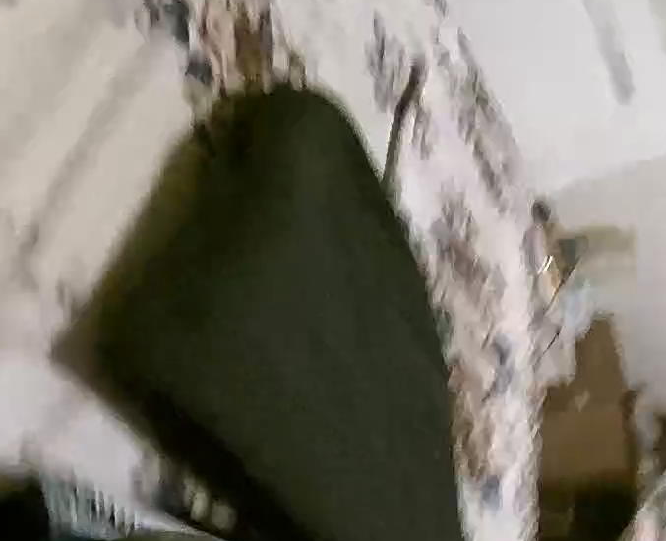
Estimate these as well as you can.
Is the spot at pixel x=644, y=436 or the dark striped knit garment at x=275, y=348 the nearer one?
Closer: the dark striped knit garment at x=275, y=348

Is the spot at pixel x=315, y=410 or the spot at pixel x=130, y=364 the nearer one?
Closer: the spot at pixel x=130, y=364

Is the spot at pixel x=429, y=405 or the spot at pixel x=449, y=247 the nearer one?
Closer: the spot at pixel x=429, y=405

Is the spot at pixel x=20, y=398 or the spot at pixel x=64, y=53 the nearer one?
Closer: the spot at pixel x=20, y=398

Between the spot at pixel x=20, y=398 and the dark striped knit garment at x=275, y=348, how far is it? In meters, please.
About 0.121 m, straight-line.

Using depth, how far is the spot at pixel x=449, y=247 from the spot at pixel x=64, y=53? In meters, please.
Best guess: 0.498 m.

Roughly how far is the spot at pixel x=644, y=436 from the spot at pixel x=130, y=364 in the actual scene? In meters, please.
Approximately 2.043 m.

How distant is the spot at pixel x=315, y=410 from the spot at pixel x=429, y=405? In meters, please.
Looks like 0.151 m.

